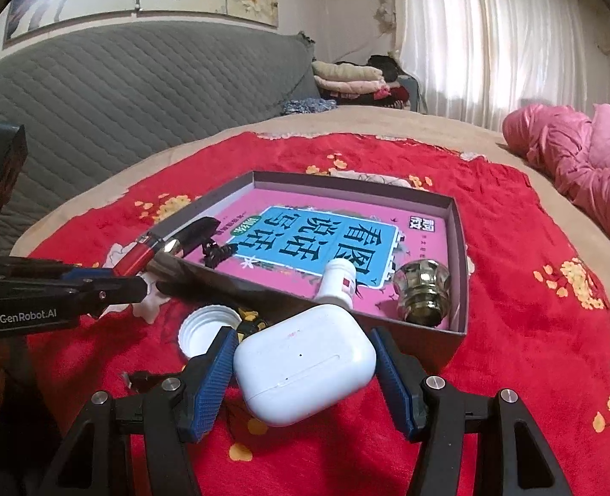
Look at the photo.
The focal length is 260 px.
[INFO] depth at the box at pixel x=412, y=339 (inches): 5.5
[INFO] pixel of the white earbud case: x=303, y=362
